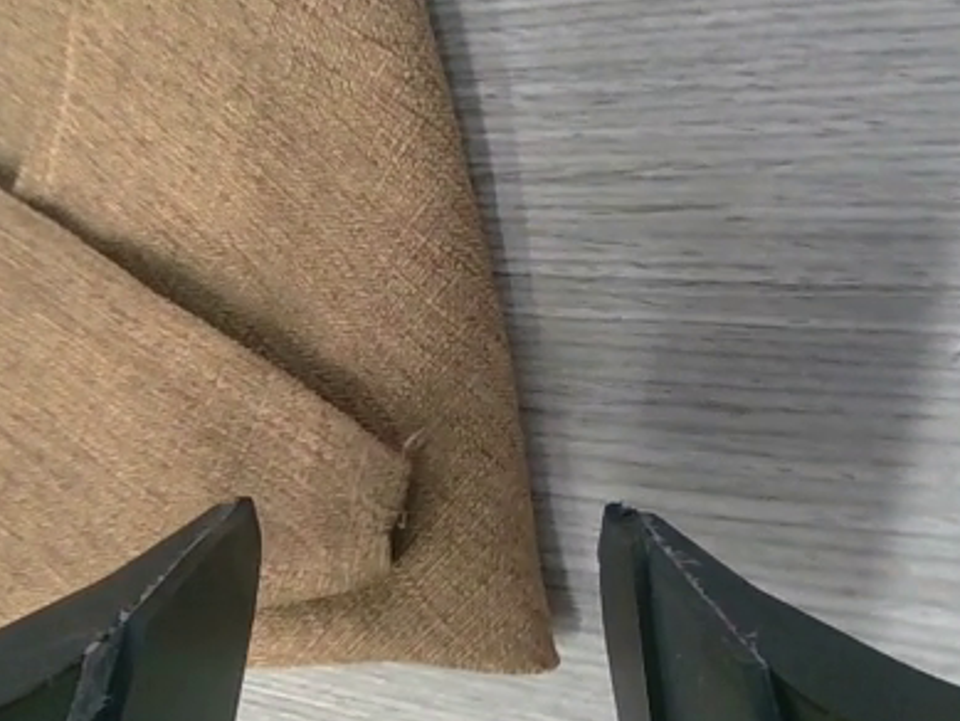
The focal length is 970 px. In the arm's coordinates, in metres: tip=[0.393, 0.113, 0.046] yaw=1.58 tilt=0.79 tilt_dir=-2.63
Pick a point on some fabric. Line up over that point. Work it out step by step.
Fabric: pixel (67, 233)
Going straight down, the gripper lands at: (468, 509)
Offset right in the picture ≈ -0.092 m
Offset up in the picture ≈ 0.044 m
Picture right, in the arm's axes = (cos(yaw), sin(yaw)) = (cos(1.58), sin(1.58)) = (-0.009, 1.000)
Picture up, in the arm's axes = (-sin(yaw), cos(yaw)) = (-1.000, -0.009)
Move = offset right × picture right + offset up × picture up = -0.092 × (-0.009, 1.000) + 0.044 × (-1.000, -0.009) = (-0.043, -0.092) m
New position = tip + move = (0.393, 0.113) + (-0.043, -0.092) = (0.350, 0.021) m
Distance to move = √((-0.043)² + (-0.092)²) = 0.102 m
Already lined up (within 0.02 m)? 0.102 ≥ 0.02, so no
